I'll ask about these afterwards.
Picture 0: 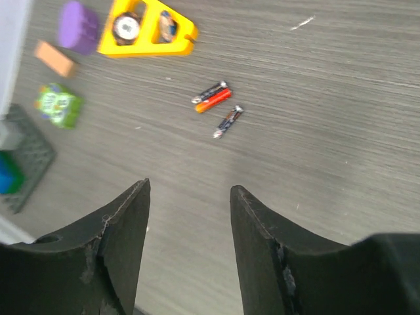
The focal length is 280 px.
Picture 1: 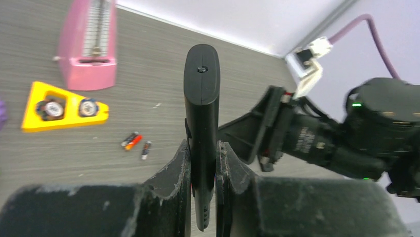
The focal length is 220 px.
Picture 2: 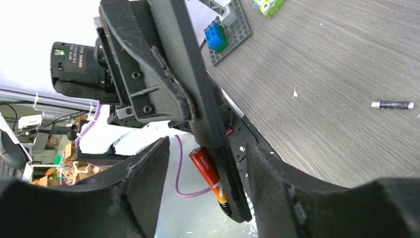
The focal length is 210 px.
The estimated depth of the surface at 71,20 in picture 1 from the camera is 38.1 centimeters.
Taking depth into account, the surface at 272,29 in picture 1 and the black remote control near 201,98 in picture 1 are 93.9 centimeters apart.
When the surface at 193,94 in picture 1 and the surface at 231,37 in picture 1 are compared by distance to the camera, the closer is the surface at 193,94 in picture 1.
